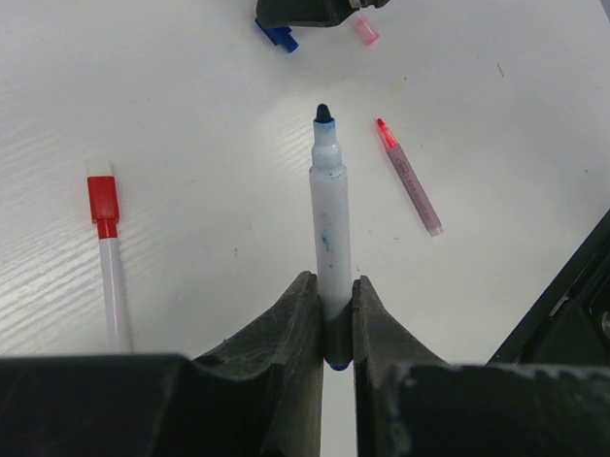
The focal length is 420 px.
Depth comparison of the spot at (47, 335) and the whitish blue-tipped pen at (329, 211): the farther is the spot at (47, 335).
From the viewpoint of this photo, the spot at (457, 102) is 38.5 centimetres away.
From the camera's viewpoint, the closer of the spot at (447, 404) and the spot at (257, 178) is the spot at (447, 404).
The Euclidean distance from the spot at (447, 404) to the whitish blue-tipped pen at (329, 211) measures 7.6 centimetres.
